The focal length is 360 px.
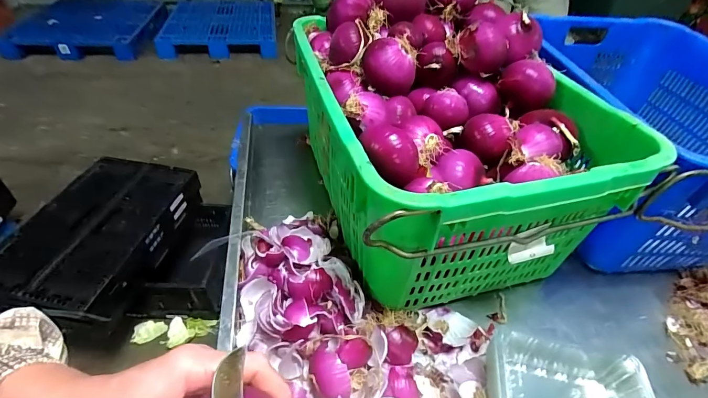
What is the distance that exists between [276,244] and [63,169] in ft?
6.242

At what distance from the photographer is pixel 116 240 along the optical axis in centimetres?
114.1

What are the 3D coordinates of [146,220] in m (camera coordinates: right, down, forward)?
(-0.702, 0.072, 1.207)

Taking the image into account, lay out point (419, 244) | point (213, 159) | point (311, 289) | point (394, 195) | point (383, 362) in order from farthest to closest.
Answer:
point (213, 159), point (311, 289), point (383, 362), point (419, 244), point (394, 195)

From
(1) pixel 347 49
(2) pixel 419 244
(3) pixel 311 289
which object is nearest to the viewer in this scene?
(2) pixel 419 244

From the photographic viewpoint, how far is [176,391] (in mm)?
201

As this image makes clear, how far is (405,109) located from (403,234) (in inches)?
9.44

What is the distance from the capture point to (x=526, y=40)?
637 mm

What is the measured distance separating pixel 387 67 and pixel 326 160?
0.598ft

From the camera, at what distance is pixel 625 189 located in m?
0.439

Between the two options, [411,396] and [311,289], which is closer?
[411,396]

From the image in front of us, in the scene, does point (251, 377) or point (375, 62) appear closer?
point (251, 377)

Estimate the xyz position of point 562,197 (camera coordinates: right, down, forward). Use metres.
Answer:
(0.234, -0.001, 0.402)

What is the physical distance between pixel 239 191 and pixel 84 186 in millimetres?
920

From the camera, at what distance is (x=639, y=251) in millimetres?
624

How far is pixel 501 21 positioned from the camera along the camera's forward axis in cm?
63.5

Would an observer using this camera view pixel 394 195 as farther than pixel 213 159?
No

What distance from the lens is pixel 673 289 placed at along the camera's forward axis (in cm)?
65.6

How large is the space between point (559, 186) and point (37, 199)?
2321 millimetres

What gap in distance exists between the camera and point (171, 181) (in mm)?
1346

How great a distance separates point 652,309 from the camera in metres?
0.633

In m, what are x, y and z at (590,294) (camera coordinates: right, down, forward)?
(0.430, 0.173, 0.651)

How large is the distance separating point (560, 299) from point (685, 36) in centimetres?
74.6
